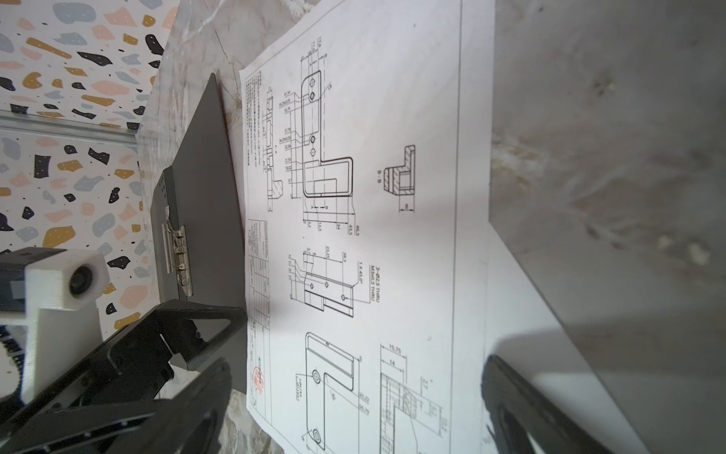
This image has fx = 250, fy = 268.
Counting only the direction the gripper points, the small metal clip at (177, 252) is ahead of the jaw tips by 27.4 cm.
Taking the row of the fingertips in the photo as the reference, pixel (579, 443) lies below it.
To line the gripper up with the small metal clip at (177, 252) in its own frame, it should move 27.8 cm to the left and 12.5 cm down.
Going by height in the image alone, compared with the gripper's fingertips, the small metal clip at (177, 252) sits higher.
